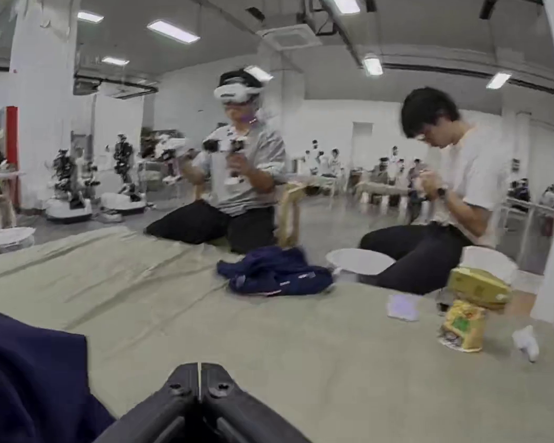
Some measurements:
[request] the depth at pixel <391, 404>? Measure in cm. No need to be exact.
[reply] 42 cm
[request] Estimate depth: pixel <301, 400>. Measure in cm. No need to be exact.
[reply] 42 cm
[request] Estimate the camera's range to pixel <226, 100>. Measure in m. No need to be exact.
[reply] 1.33 m
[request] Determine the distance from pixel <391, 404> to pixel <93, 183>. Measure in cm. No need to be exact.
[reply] 408 cm
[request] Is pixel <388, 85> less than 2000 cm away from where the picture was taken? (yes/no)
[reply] Yes
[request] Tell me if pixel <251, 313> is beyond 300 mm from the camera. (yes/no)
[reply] Yes
